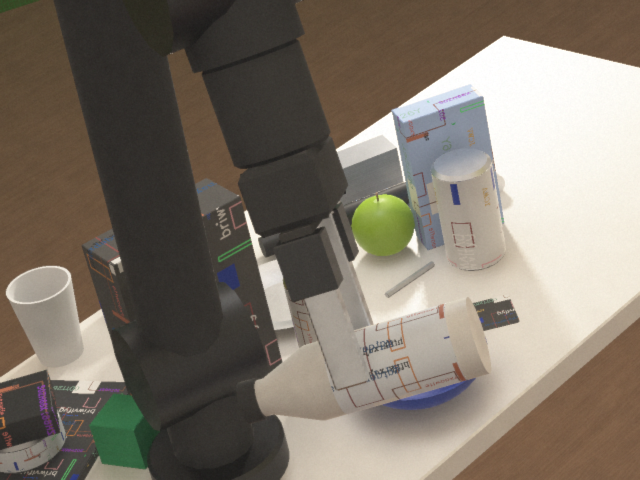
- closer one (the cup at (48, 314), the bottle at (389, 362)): The bottle.
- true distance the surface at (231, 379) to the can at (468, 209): 0.39 m.
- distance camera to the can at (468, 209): 1.91 m.
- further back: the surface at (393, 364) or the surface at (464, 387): The surface at (464, 387).
